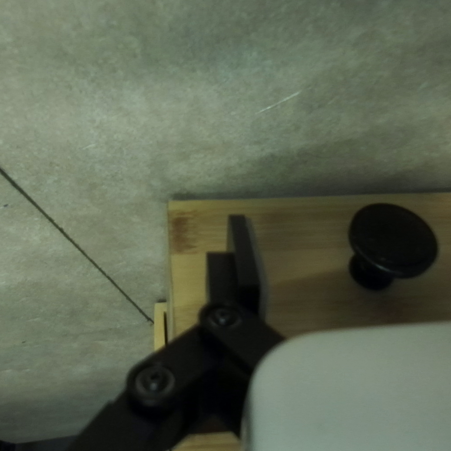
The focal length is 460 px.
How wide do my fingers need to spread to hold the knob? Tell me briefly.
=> 3.0 cm or so.
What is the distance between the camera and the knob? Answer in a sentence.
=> The camera is 16.2 cm from the knob.
